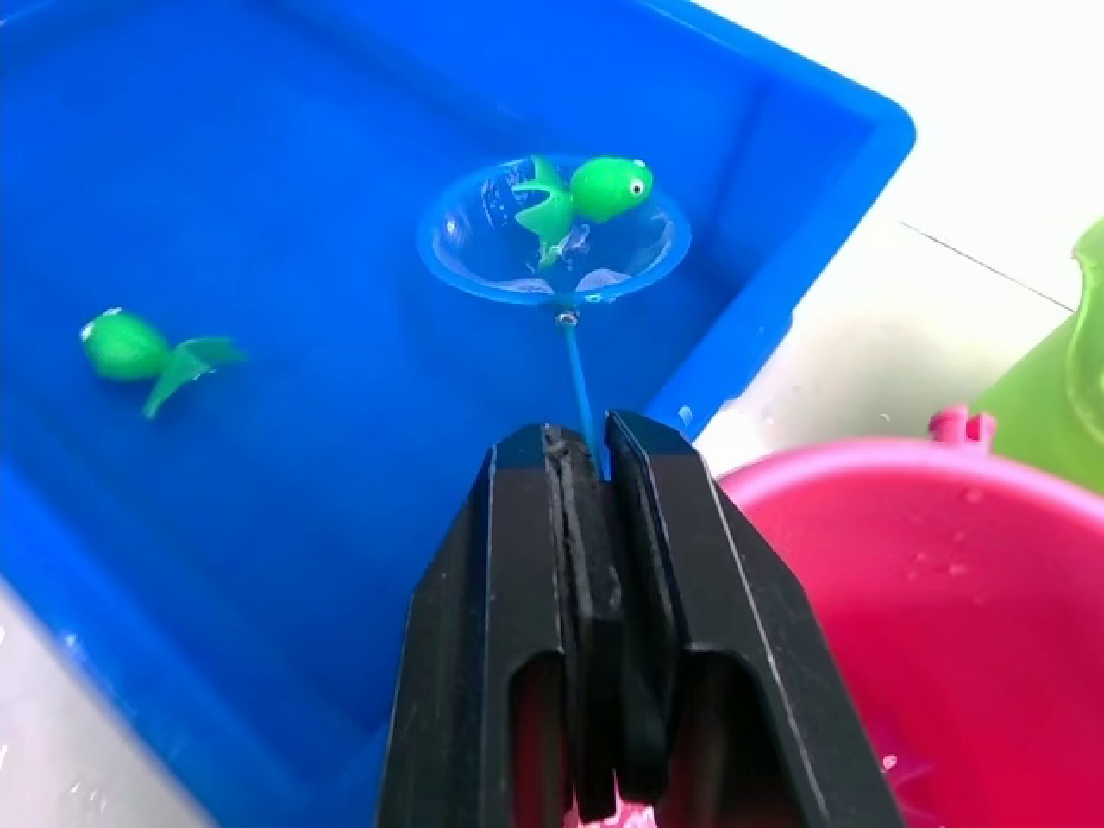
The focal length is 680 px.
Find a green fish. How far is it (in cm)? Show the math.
Pixel: (608, 185)
Edges: (522, 225), (617, 159)
Apparent size = √((617 - 522)² + (225 - 159)²) = 116 px
Physical size ≈ 3.1 cm
Depth = focal length × physical size / apparent size = 680 × 3.1 / 116 = 18.2 cm
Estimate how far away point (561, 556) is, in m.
0.064
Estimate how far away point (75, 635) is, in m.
0.100
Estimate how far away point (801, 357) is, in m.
0.230
